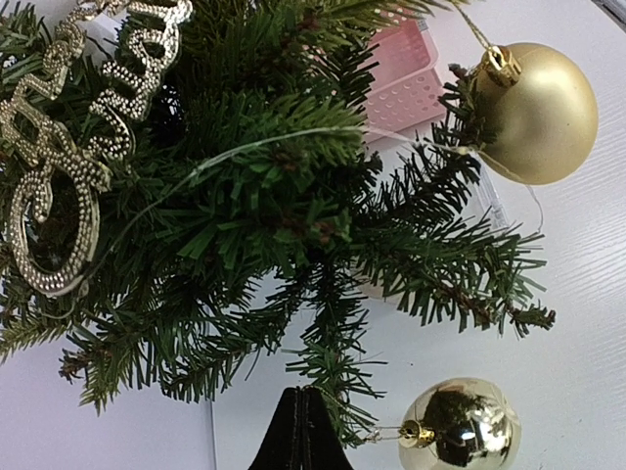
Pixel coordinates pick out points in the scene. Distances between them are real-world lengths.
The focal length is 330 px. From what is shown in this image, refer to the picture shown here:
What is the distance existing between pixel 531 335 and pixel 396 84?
275mm

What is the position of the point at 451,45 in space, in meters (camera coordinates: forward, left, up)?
(0.376, -0.200, 0.249)

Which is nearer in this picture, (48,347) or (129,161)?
(129,161)

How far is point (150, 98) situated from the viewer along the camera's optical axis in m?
0.065

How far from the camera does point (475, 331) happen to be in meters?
0.270

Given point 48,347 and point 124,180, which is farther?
point 48,347

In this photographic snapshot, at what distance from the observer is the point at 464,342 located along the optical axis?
0.898 ft

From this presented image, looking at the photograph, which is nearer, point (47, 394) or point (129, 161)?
point (129, 161)

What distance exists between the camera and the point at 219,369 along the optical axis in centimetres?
14.3

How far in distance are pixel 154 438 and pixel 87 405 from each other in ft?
0.355

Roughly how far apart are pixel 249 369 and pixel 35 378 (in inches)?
11.26

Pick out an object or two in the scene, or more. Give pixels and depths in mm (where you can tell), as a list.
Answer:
- glittery gold script sign (59, 166): 58 mm
- large matte gold ball (538, 113): 88 mm
- small shiny gold bauble (460, 426)
- thin pale wire strand (243, 148)

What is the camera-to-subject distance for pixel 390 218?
16.3 cm

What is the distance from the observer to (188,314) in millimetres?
120

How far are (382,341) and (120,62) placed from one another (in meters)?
0.329

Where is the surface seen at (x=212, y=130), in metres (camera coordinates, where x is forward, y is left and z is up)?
(0.080, 0.023, 0.025)

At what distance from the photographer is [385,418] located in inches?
11.53

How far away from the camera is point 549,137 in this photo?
0.296 feet
